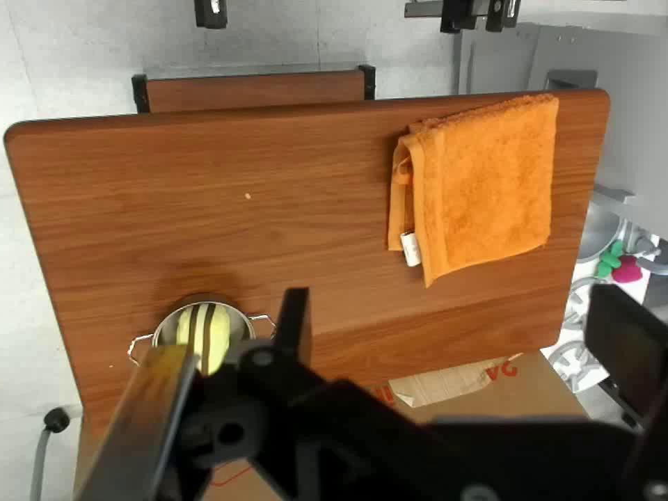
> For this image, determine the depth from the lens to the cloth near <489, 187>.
It's 58.7cm away.
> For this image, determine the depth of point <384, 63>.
It's 129.7cm away.
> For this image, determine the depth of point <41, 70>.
It's 110.9cm away.
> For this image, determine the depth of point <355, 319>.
It's 64.7cm away.
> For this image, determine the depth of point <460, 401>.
It's 73.8cm away.
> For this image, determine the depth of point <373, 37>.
It's 125.4cm away.
